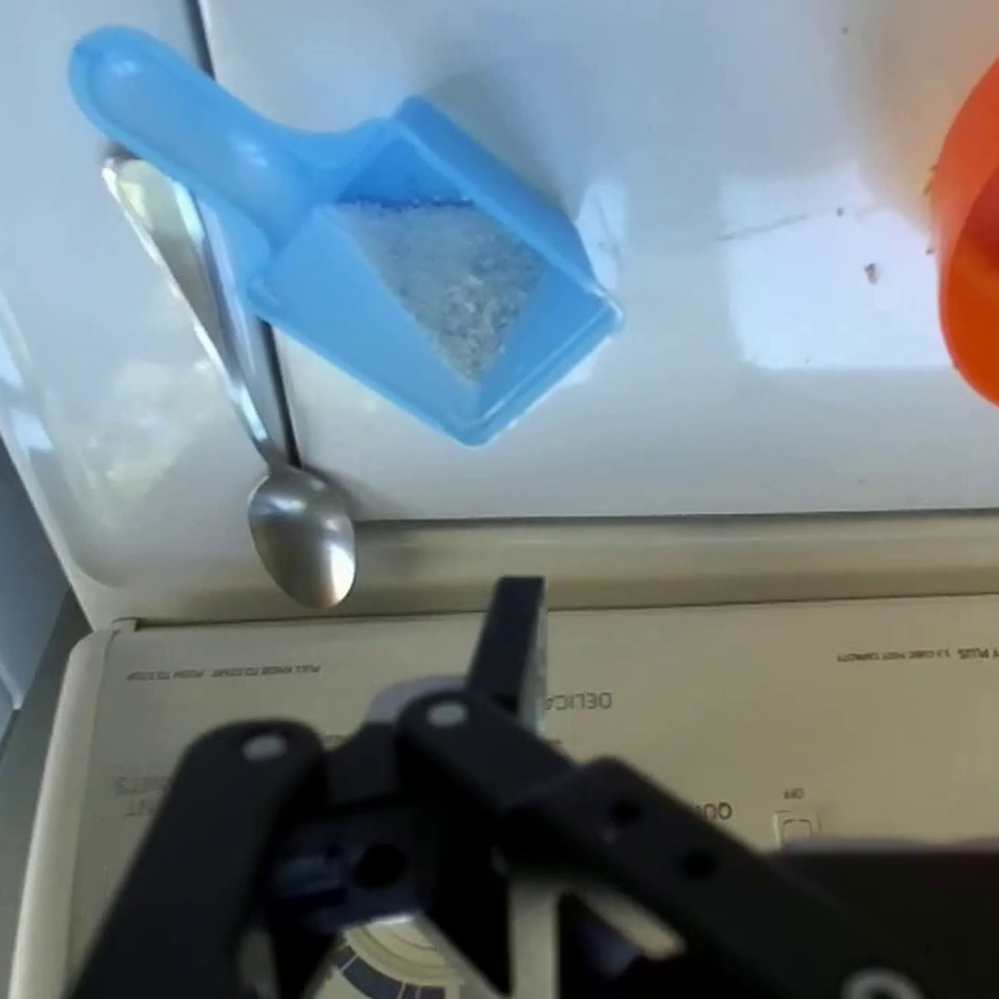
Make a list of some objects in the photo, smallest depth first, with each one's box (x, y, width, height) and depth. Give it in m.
blue plastic scoop: [69, 28, 551, 417], 0.274 m
silver metal spoon: [103, 155, 254, 454], 0.343 m

